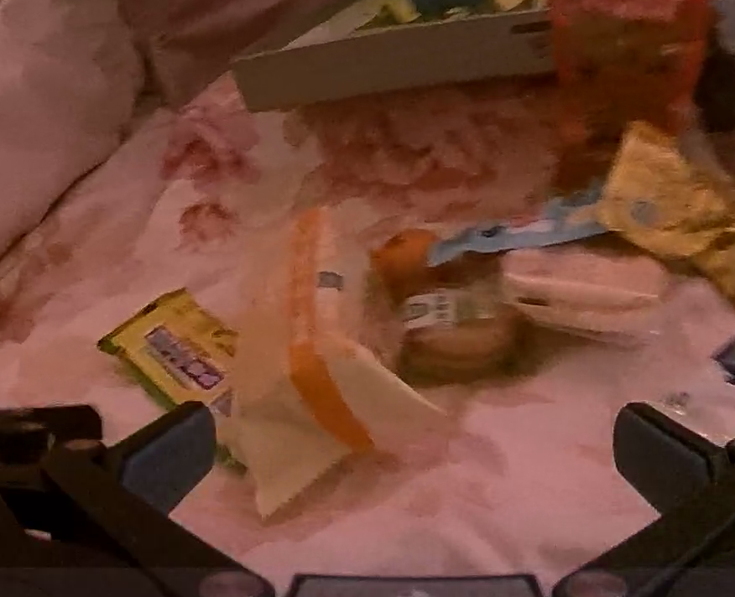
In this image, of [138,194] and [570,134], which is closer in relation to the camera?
[570,134]

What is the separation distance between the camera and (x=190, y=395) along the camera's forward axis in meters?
0.27

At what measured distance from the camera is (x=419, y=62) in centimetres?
31.6

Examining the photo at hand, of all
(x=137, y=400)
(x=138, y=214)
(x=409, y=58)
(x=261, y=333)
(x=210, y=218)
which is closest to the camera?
(x=261, y=333)

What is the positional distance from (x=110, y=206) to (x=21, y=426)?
0.33 m

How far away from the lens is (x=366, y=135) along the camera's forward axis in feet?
1.27

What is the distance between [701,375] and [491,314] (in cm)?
9.0

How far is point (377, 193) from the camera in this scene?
380 mm

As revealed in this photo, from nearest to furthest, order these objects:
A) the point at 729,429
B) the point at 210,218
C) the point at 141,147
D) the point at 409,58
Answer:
the point at 729,429 → the point at 409,58 → the point at 210,218 → the point at 141,147

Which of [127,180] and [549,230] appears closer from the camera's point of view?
[549,230]

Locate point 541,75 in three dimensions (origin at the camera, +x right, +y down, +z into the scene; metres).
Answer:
(0.098, -0.126, 0.328)

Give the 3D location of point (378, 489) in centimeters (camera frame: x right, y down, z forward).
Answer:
(0.3, 7.0, 22.1)

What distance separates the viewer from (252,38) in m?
0.54

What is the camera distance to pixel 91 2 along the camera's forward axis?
46.0 cm

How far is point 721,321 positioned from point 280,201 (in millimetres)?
282

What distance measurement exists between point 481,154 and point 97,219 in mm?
292

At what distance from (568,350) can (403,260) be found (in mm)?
91

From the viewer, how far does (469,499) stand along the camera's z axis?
0.678 ft

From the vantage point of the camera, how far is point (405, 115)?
37.4 centimetres

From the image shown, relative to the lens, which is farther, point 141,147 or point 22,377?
point 141,147

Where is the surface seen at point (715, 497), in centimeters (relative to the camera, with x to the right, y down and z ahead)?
(4.6, 2.8, 7.1)

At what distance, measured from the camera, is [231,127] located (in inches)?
16.86

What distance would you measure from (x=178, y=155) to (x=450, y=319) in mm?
295
